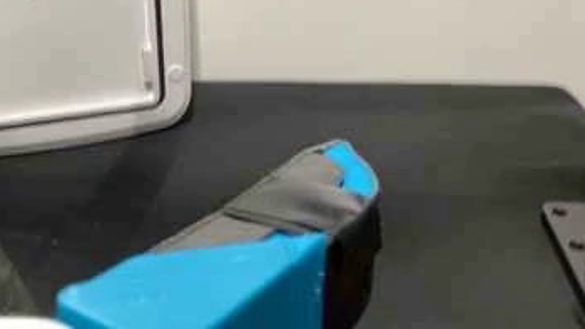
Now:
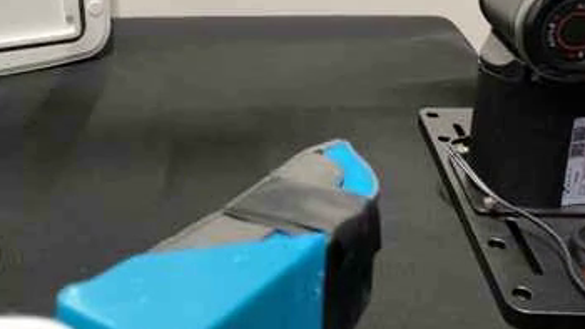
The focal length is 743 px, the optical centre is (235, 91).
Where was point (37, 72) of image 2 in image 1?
[112, 142]
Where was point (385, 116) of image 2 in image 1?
[499, 209]
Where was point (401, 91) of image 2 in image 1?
[517, 177]
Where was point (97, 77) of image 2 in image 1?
[174, 148]
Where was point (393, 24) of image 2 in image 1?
[501, 94]
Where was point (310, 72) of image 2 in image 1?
[408, 150]
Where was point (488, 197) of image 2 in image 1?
out of view
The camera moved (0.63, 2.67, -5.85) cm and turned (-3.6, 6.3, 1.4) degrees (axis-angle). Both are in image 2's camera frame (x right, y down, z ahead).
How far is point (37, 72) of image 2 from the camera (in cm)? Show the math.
Match in image 1: (112, 142)
Lens distortion: small
Without the rotation = (112, 142) rotated by (3.6, -6.3, -1.4) degrees = (27, 100)
Shift in y = 100 - 72 = 28 px
Pixels from centre = 100 - 91 = 9 px
Depth = (focal length * move down - pixels from centre * move ahead) / shift = (743 * 2.67 - 9 * (-5.85)) / 28 = (1983.81 - (-52.65)) / 28 = 2036.46 / 28 = 72.7 cm
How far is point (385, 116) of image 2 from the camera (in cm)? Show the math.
Match in image 1: (499, 209)
Lens distortion: small
Without the rotation = (499, 209) rotated by (3.6, -6.3, -1.4) degrees = (411, 153)
Shift in y = 153 - 116 = 37 px
Pixels from centre = 153 - 91 = 62 px
Depth = (focal length * move down - pixels from centre * move ahead) / shift = (743 * 2.67 - 62 * (-5.85)) / 37 = (1983.81 - (-362.7)) / 37 = 2346.51 / 37 = 63.4 cm
